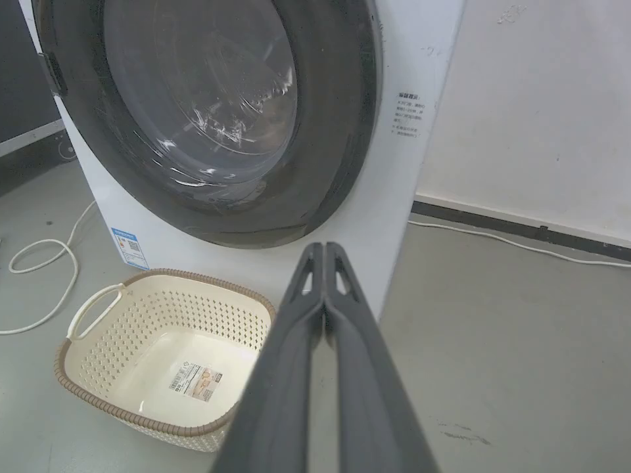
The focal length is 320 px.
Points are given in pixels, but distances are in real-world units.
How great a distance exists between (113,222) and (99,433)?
0.397m

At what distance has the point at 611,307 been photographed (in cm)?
75.8

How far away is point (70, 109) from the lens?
0.484 metres

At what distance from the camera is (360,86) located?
0.302 meters

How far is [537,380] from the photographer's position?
613mm

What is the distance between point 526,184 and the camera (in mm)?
859

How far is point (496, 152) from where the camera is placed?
0.838 meters

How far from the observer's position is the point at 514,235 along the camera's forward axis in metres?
0.944

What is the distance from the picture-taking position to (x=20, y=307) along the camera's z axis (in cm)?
69.5

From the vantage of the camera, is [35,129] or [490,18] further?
[35,129]

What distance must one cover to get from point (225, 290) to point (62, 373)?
253 mm

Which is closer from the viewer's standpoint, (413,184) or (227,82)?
(413,184)

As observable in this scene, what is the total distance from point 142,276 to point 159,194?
168mm

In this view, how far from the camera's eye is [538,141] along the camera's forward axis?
2.593ft

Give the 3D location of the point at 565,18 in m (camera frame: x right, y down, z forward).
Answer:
(0.526, -0.459, 0.642)

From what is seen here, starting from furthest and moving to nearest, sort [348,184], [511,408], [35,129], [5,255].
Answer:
[35,129] > [5,255] > [511,408] > [348,184]

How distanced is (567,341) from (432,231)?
1.390ft

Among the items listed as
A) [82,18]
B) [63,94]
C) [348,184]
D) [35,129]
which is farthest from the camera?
[35,129]

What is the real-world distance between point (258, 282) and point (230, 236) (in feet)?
0.505

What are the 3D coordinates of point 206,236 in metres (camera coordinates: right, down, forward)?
(-0.177, 0.000, 0.523)

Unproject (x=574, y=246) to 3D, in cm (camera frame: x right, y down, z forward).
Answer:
(74.5, 2.9, 90.3)

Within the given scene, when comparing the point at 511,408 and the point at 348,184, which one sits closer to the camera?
the point at 348,184

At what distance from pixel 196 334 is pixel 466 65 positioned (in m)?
0.860
